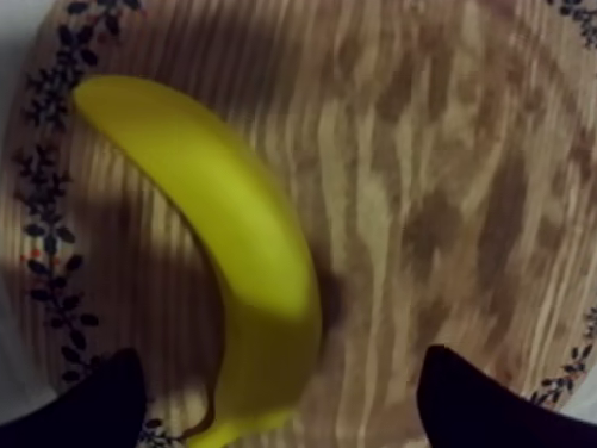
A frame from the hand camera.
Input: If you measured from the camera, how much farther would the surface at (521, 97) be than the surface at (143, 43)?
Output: 4.4 cm
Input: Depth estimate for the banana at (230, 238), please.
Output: 17.2 cm
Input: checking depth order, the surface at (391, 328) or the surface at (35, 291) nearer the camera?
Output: the surface at (35, 291)
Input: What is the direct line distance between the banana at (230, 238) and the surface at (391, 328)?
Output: 9.8 cm
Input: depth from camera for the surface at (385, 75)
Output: 19.2 cm
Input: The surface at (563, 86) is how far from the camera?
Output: 21.5 cm
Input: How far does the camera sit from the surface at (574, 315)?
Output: 24.8 cm
